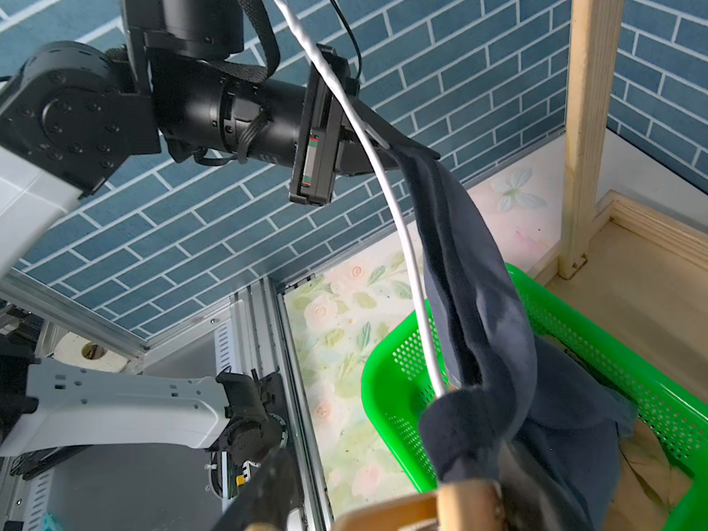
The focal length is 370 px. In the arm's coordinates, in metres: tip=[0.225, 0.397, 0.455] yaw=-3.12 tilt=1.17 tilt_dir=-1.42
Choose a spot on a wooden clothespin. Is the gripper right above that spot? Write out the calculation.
Wooden clothespin: at (444, 526)
Where the gripper would land: (408, 479)
Offset right in the image ≈ 0.012 m
Offset up in the image ≈ -0.012 m
Image right, in the arm's axes = (cos(yaw), sin(yaw)) = (cos(-3.12), sin(-3.12)) = (-1.000, -0.022)
Image up, in the arm's axes = (-sin(yaw), cos(yaw)) = (0.022, -1.000)
Move = offset right · image right + offset up · image up = 0.012 · (-1.000, -0.022) + (-0.012) · (0.022, -1.000) = (-0.012, 0.012) m
Target = tip + move = (0.225, 0.397) + (-0.012, 0.012) = (0.213, 0.409) m
Distance to move = √((-0.012)² + 0.012²) = 0.017 m
Lined up (within 0.02 m)? 0.017 < 0.02, so yes
